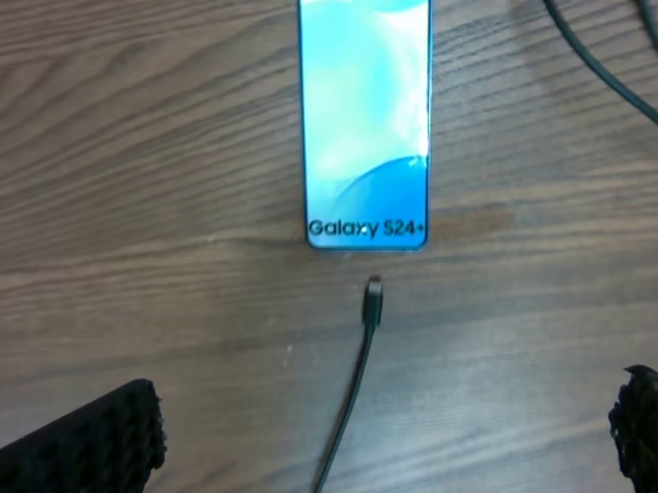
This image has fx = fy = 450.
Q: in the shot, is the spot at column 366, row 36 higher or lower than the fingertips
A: In the shot, the spot at column 366, row 36 appears higher than the fingertips.
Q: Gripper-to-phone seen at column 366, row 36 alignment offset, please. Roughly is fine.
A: 0 centimetres to the left and 7 centimetres up should do it.
